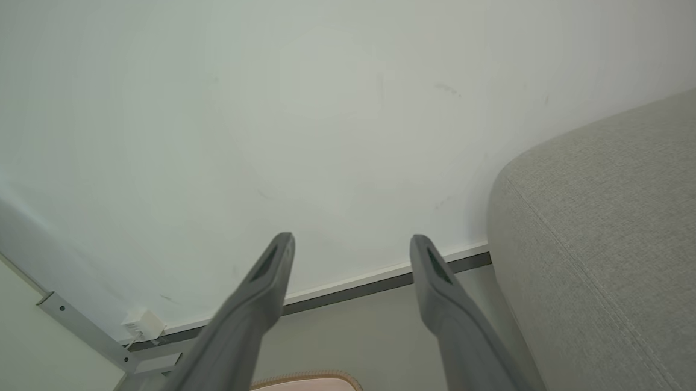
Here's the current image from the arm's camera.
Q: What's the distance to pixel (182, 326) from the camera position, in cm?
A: Roughly 90.9 centimetres.
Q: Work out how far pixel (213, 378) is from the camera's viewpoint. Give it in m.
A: Roughly 0.058 metres.
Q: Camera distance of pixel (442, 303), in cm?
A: Roughly 7.4 centimetres.
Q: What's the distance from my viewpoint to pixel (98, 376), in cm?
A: Roughly 72.9 centimetres.
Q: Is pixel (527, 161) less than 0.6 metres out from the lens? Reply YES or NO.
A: YES.
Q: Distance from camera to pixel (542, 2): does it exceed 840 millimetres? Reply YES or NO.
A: NO.
